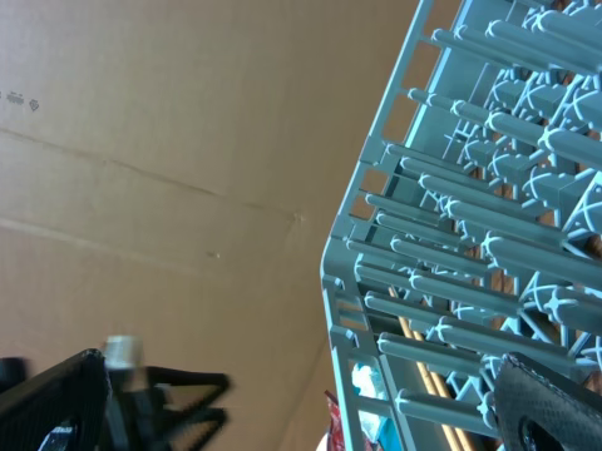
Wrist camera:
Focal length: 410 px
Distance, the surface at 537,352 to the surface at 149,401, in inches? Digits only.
11.1

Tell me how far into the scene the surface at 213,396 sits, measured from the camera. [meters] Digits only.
0.355

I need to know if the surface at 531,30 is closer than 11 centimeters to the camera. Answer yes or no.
no

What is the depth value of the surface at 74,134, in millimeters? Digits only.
574

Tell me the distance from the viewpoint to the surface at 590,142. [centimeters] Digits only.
17.0

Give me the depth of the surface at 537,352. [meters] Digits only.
0.216

